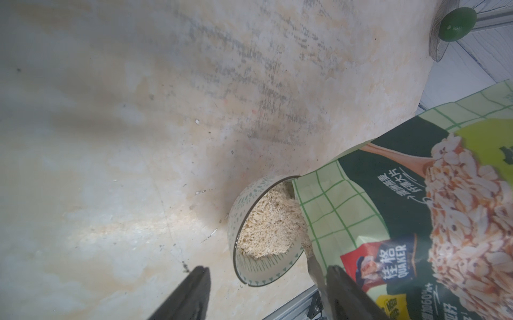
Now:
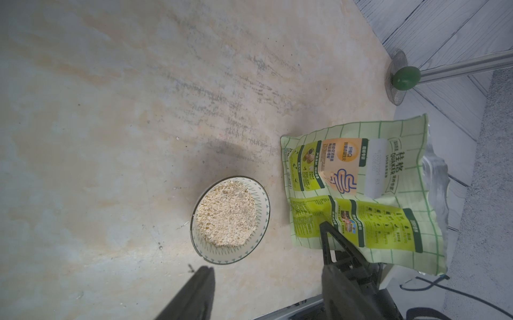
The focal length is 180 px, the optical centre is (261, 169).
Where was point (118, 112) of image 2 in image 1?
[98, 83]
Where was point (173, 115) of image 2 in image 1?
[188, 84]
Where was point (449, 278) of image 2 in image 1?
hidden
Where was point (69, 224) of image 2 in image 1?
[52, 268]
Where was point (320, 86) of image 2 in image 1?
[370, 34]
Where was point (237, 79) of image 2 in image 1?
[277, 20]
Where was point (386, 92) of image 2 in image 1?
[429, 43]
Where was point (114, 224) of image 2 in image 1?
[121, 254]
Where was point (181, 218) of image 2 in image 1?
[208, 228]
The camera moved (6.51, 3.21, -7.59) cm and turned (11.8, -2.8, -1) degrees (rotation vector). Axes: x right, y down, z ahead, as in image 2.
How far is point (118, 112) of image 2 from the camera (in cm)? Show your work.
Same point in image 1: (98, 83)
Lens distortion: small, but non-square pixels can throw off triangulation
Depth ≈ 20.3 cm
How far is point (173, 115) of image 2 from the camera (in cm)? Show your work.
Same point in image 1: (188, 84)
Lens distortion: small
Corrected for the turn = (188, 84) rotated by (-11.8, 2.8, 1) degrees = (204, 126)
Shift in x = 204 - 173 = 31 px
Pixels from centre = 204 - 261 = -57 px
Depth = (focal length × move right - pixels from centre × move ahead) / shift = (180 × 6.51 - (-57) × (-7.59)) / 31 = (1171.8 - 432.63) / 31 = 739.17 / 31 = 23.8 cm
